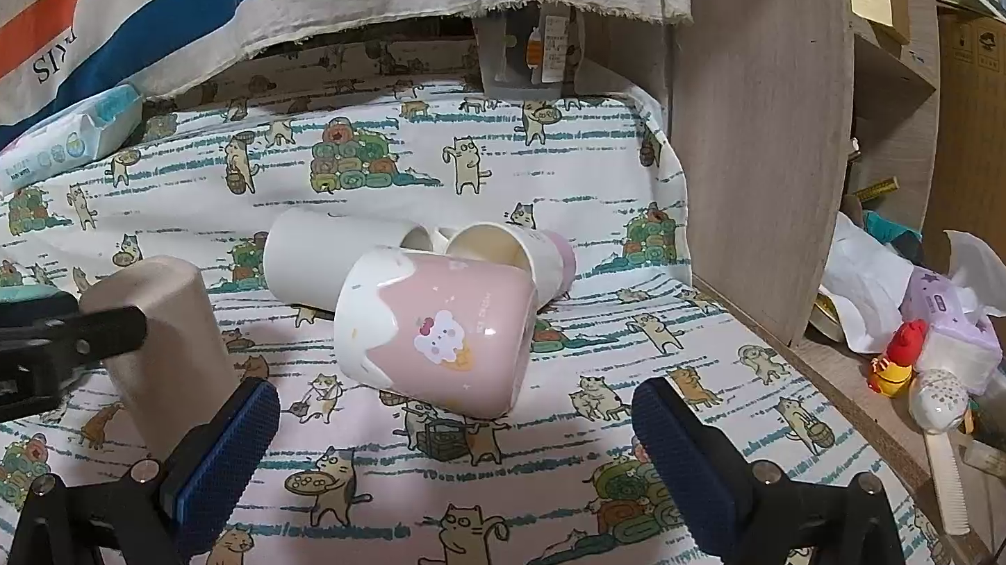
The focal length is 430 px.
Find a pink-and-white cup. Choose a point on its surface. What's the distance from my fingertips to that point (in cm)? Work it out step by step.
Where the fingertips would meet: pixel (459, 373), depth ≈ 12.9 cm
Pink-and-white cup: pixel (435, 328), depth ≈ 19.5 cm
Ahead = object depth - fingertip depth = 19.5 - 12.9 = 6.6 cm
Right of the fingertips ≈ -1.1 cm
Down from the fingertips ≈ -0.3 cm
Straight-line distance = √(ahead² + right² + down²) = √(6.6² + (-1.1)² + (-0.3)²) = 6.7 cm
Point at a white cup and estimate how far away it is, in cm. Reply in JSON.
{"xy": [543, 253], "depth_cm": 30.8}
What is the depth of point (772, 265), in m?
0.266
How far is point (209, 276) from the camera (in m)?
0.371
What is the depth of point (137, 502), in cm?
5.1
